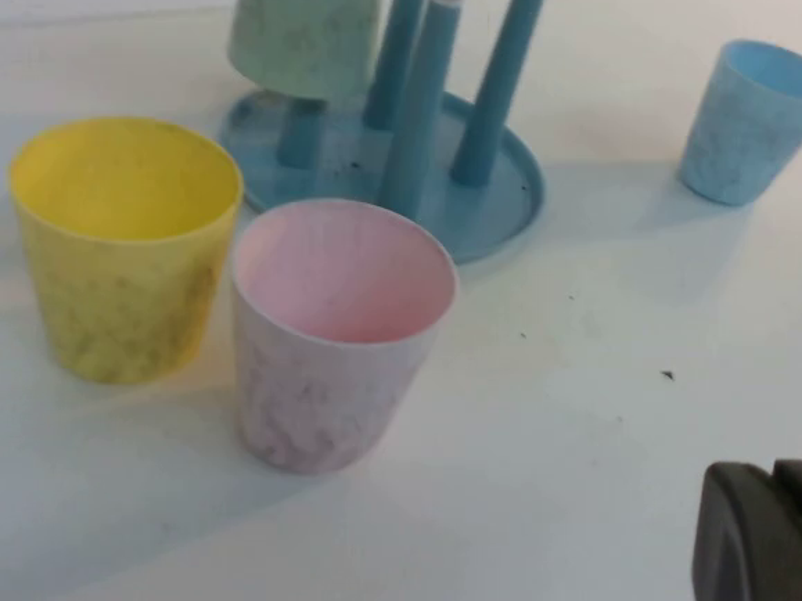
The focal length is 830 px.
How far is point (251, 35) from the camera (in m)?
0.427
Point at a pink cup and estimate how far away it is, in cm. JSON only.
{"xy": [340, 330], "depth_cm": 34.3}
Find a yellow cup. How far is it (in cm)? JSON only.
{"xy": [121, 245], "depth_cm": 27.8}
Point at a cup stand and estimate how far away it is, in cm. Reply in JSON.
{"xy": [478, 198], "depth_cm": 49.3}
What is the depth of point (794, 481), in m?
0.103
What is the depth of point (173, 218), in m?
0.347
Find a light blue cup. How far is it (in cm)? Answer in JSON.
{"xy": [756, 119], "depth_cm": 51.5}
